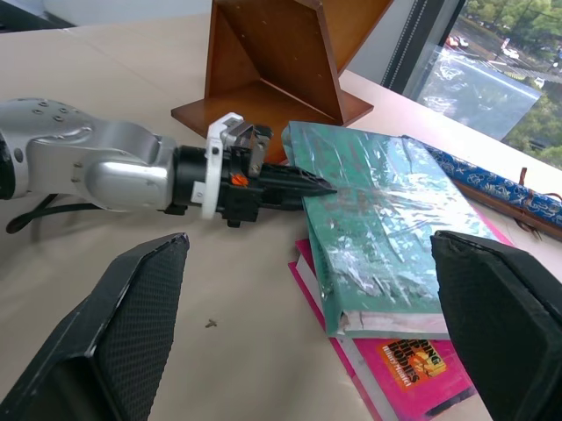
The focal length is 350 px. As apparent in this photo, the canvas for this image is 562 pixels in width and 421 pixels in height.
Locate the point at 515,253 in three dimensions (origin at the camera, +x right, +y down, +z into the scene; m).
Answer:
(0.051, 0.009, 0.074)

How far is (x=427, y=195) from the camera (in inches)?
12.07

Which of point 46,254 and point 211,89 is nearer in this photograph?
point 46,254

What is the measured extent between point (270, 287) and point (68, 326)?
0.222 meters

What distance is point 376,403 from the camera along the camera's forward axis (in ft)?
0.728

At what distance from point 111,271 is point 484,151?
606 millimetres

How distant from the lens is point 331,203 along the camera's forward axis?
275 mm

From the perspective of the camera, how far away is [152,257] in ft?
0.257

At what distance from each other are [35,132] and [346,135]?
26.8cm

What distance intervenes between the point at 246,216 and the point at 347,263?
87 millimetres

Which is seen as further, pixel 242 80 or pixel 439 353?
pixel 242 80

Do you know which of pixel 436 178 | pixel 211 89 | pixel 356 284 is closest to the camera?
pixel 356 284

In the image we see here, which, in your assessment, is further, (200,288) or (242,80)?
(242,80)

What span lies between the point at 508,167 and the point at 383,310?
44.0 centimetres

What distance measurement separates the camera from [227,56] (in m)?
0.447

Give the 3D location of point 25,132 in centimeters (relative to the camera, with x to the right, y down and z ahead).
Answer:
(-15.1, -4.7, 20.4)

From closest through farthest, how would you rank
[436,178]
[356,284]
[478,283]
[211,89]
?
[478,283] < [356,284] < [436,178] < [211,89]

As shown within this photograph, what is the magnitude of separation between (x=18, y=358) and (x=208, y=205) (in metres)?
0.149

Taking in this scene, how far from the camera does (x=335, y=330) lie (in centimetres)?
20.8

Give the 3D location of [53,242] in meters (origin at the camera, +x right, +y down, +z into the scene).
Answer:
(-0.174, 0.024, 0.265)

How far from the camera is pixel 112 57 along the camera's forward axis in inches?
20.11

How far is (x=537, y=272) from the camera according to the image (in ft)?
0.222

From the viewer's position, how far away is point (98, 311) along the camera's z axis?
62 millimetres
